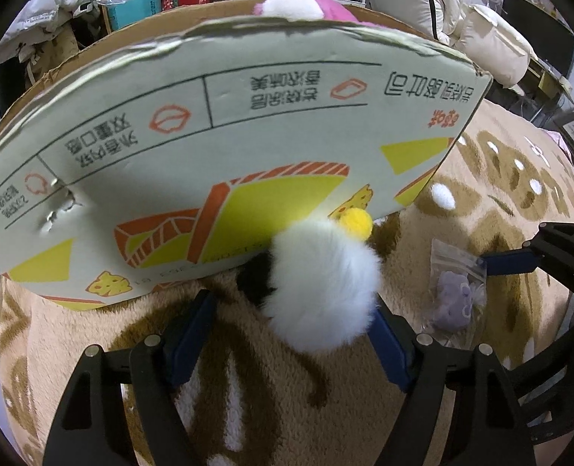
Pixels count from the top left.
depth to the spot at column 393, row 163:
3.4 inches.
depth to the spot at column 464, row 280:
4.7 inches.
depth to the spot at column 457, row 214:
6.0 inches.
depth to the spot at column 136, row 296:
4.0 inches.
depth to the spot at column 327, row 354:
4.2 inches.
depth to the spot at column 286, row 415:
3.5 inches.
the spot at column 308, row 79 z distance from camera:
1.6 inches.
